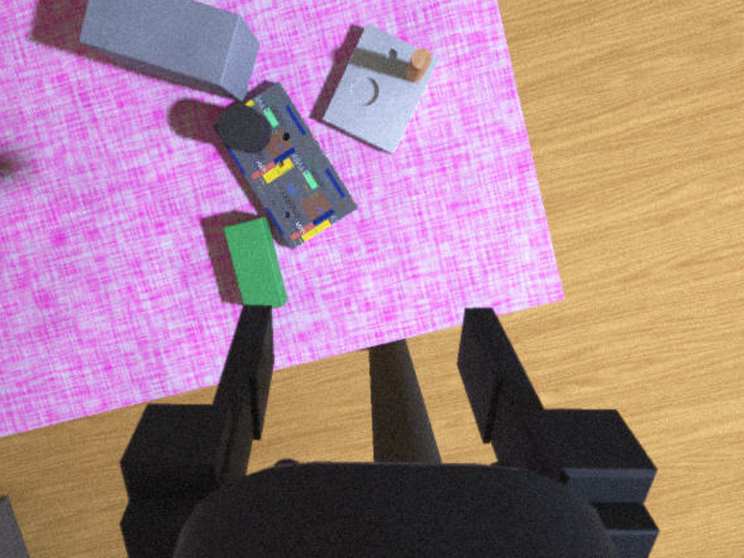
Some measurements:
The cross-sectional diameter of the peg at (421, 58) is 0.014 m.
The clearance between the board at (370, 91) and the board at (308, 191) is 0.013 m.
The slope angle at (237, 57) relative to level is 90°.
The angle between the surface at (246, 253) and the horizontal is 0°.
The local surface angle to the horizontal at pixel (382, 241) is 0°.
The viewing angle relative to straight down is 10°.
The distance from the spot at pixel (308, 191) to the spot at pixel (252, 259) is 0.070 m.
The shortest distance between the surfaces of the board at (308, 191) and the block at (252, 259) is 0.004 m.
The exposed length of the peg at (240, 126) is 0.038 m.
